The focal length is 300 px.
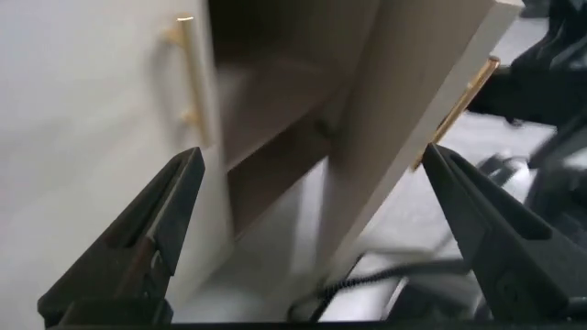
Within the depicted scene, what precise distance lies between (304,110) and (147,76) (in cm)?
37.2

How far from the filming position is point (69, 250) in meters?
0.301

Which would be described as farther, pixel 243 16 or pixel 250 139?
pixel 243 16

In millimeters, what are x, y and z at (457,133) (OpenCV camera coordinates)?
(637, -142, 1146)

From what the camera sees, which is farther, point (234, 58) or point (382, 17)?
point (234, 58)

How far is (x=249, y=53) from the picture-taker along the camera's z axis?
675 mm

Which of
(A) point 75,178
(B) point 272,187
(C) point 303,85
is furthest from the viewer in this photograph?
(B) point 272,187

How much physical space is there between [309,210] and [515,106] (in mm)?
699

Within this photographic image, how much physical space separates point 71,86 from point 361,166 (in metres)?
0.327

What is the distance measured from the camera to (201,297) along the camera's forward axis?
0.751 meters

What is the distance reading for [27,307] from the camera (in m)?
0.304

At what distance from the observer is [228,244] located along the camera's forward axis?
2.261 feet

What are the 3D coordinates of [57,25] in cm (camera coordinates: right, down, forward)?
(-13.6, -8.4, 17.1)

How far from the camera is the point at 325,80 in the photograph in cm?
64.5

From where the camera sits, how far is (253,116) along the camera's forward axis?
565mm

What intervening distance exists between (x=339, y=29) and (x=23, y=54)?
536mm

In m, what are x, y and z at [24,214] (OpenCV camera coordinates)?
(-0.213, 0.036, 0.235)

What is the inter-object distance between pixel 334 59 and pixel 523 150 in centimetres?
95.1

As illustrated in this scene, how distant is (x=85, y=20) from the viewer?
18.1cm

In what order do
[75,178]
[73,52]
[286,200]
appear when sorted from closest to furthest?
[73,52], [75,178], [286,200]

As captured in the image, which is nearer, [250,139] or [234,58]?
[250,139]

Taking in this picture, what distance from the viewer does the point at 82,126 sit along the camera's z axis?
22.6 centimetres

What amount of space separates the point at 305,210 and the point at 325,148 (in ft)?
0.708
